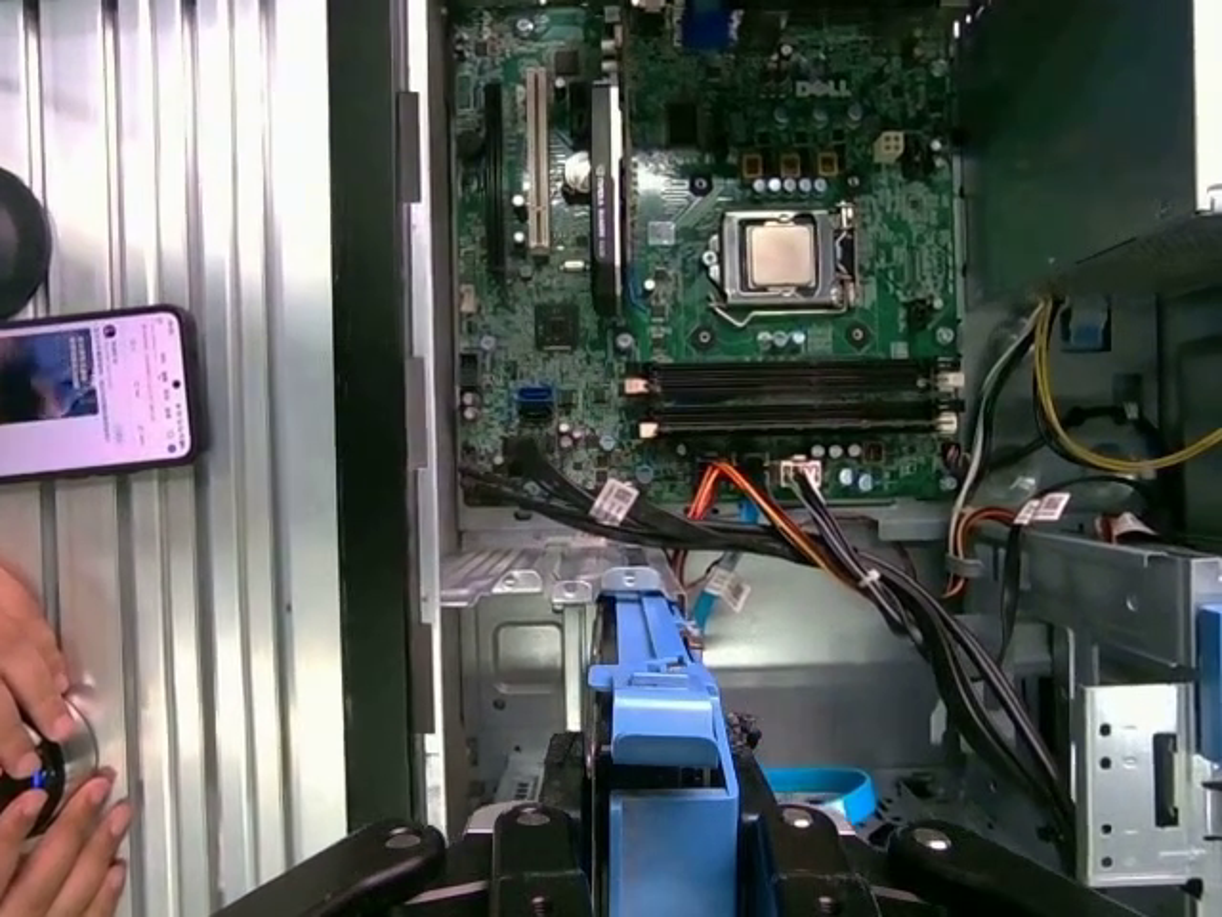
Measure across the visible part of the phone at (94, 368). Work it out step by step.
Actual size ≈ 7.8 cm
Endpoints: (90, 313), (103, 471)
Apparent size = √((103 - 90)² + (471 - 313)²) = 159 px
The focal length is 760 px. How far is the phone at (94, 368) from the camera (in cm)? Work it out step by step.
Distance = focal length · actual size / apparent size = 760 · 7.8 / 159 = 37.3 cm
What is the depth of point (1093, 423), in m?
0.380
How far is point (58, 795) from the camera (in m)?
0.365
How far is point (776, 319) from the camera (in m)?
0.368
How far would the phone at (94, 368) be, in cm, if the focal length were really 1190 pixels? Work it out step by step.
Distance = focal length · actual size / apparent size = 1190 · 7.8 / 159 = 58.4 cm
